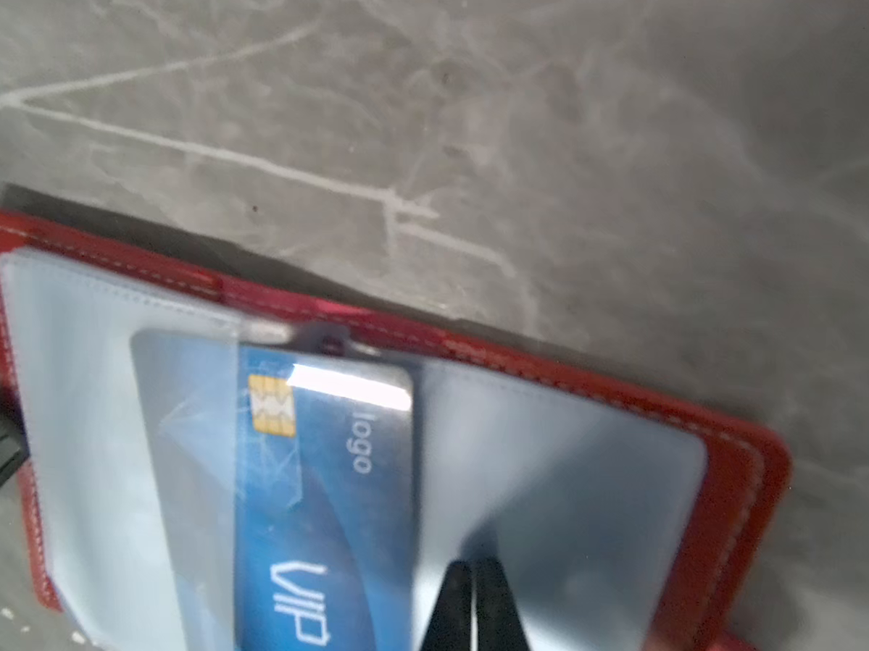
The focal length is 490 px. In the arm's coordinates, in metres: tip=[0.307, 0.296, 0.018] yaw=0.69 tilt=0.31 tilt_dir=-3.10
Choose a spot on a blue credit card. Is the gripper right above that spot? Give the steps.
Blue credit card: at (324, 413)
Spot straight below the gripper: (470, 560)
Error right in the picture ≈ -0.025 m
Error up in the picture ≈ 0.034 m
Picture right, in the arm's axes = (cos(yaw), sin(yaw)) = (cos(0.69), sin(0.69)) = (0.771, 0.637)
Picture up, in the arm's axes = (-sin(yaw), cos(yaw)) = (-0.637, 0.771)
Move = error right × picture right + error up × picture up = -0.025 × (0.771, 0.637) + 0.034 × (-0.637, 0.771) = (-0.041, 0.010) m
Target = tip + move = (0.307, 0.296) + (-0.041, 0.010) = (0.266, 0.306) m
Distance to move = √((-0.041)² + 0.010²) = 0.042 m
Lined up (within 0.02 m)? 0.042 ≥ 0.02, so no
